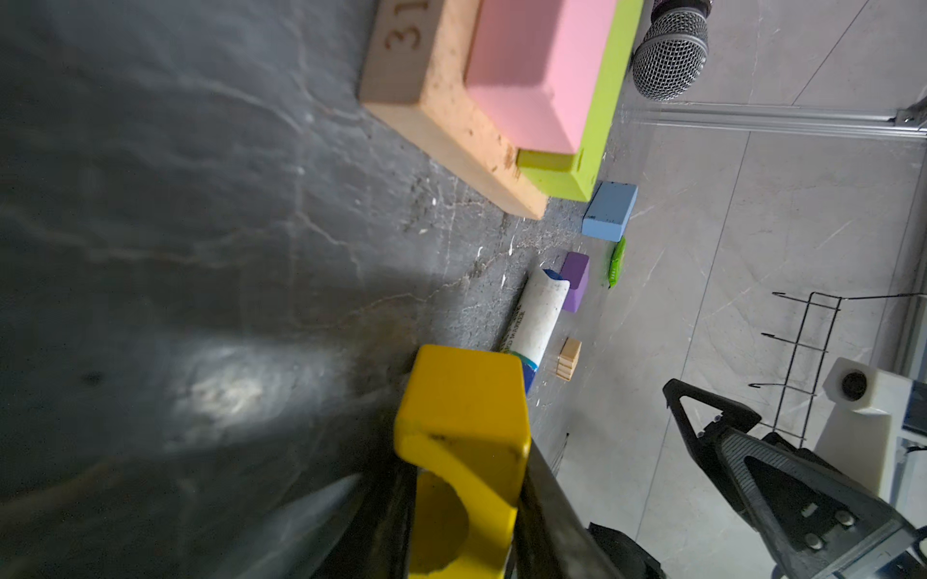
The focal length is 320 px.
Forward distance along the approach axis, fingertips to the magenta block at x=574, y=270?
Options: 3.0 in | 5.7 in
5.7 in
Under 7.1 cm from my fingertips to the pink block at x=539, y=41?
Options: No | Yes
No
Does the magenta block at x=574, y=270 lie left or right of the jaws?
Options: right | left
right
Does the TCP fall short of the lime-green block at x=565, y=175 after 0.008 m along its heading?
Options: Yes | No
Yes
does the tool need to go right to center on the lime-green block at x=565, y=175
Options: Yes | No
Yes
